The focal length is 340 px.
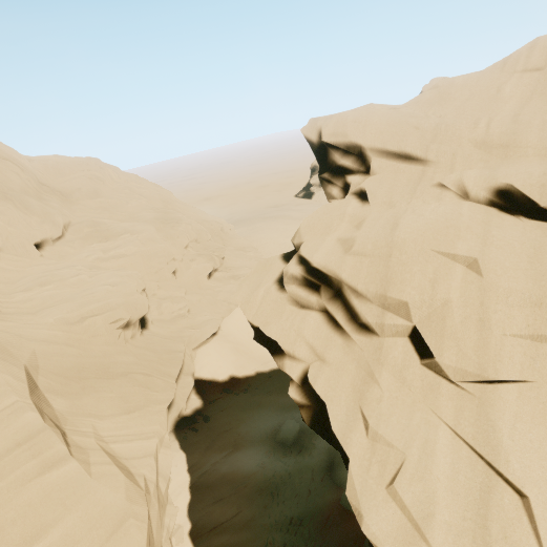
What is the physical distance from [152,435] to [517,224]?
17.2m

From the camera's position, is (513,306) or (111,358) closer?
(513,306)

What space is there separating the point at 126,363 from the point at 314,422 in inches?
664

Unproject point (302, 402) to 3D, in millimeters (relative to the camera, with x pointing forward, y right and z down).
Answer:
(6160, 544, 2326)

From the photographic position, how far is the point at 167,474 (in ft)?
53.1

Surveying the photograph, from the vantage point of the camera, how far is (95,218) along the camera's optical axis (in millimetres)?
31100

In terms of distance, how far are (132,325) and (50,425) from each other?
10.8 metres

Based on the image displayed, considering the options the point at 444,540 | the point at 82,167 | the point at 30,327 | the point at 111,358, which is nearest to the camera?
the point at 444,540

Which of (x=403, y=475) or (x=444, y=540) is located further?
(x=403, y=475)

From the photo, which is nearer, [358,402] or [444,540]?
[444,540]

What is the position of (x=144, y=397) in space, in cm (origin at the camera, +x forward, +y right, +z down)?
(1864, -690, 662)

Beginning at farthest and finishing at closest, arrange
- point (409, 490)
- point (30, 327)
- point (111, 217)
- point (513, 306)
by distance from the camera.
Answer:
point (111, 217) > point (30, 327) > point (513, 306) > point (409, 490)

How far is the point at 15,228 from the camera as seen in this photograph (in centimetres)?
2366

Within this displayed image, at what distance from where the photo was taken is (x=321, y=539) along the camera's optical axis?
647 inches

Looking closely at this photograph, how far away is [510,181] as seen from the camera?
5154 millimetres

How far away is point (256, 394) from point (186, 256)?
50.8 ft

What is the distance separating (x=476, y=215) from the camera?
17.2 ft

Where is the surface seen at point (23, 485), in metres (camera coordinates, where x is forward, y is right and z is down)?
(10.45, -7.32, 6.21)

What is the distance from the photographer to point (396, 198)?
6443 millimetres

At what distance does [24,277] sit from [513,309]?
25538 millimetres

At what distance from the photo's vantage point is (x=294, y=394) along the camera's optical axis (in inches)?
250

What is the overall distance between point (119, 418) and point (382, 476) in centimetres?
1549

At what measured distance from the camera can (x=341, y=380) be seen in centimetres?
553
